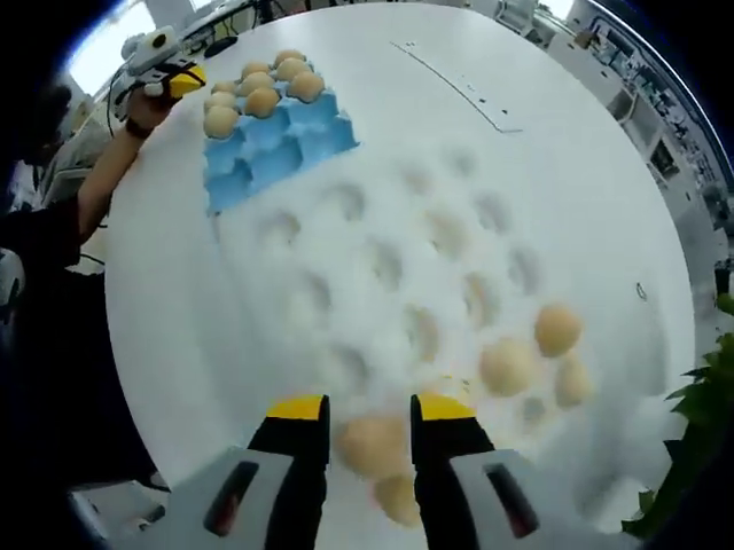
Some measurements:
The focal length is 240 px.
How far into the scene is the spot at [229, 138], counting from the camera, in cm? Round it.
18 cm

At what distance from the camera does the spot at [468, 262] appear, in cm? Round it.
16 cm

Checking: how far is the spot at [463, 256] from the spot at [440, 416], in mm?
112 mm

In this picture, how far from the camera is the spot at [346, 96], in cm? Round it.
23 cm

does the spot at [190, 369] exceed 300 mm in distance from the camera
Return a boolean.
false

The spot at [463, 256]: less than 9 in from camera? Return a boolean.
true

